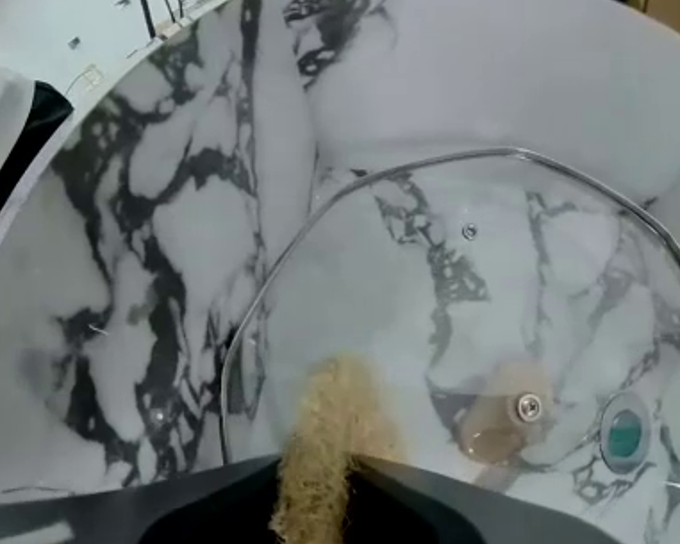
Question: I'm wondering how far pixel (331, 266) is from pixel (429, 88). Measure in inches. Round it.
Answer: 6

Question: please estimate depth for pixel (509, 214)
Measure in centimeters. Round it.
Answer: 21

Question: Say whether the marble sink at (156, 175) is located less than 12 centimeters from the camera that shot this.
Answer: Yes

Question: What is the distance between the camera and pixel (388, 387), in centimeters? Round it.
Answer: 16

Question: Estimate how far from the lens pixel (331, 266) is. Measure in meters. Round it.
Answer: 0.20

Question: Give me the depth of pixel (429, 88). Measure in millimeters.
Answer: 172

